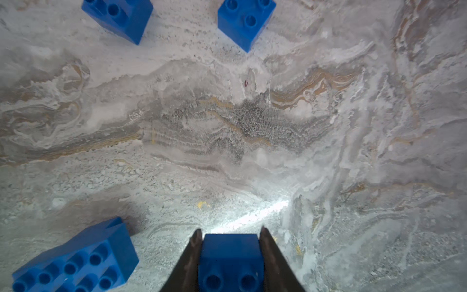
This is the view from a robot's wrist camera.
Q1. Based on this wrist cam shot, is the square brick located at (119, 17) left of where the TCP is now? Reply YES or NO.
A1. YES

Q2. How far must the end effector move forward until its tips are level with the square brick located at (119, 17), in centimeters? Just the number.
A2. 7.2

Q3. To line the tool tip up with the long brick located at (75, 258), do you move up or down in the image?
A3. down

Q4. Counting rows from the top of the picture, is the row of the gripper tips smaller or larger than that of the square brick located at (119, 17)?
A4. larger

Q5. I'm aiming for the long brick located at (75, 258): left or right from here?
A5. left

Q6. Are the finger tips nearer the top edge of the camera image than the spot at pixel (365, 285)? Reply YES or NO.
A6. YES

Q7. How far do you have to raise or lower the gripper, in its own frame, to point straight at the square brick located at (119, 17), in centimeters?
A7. up by 10.9

